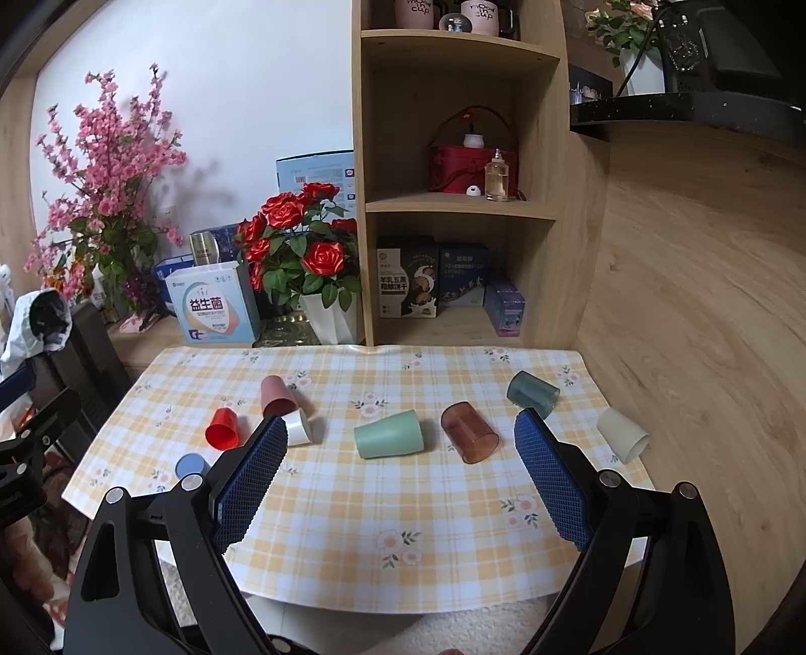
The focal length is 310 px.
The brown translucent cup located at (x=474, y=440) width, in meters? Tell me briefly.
0.065 metres wide.

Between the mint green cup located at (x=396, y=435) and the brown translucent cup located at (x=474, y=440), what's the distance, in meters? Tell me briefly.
About 0.122 metres.

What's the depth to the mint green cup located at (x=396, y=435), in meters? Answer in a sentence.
I'd say 0.473 metres.

